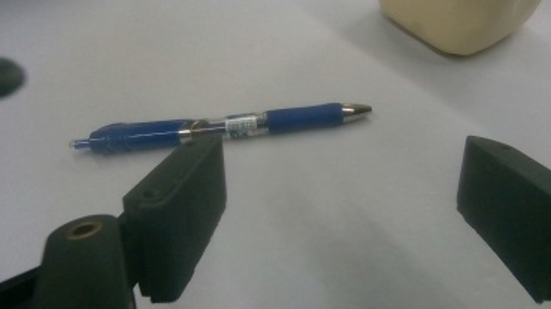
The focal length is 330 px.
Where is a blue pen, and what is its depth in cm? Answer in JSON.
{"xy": [120, 138], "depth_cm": 15.5}
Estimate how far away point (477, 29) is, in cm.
17.9
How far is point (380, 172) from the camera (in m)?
0.154
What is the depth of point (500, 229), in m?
0.080
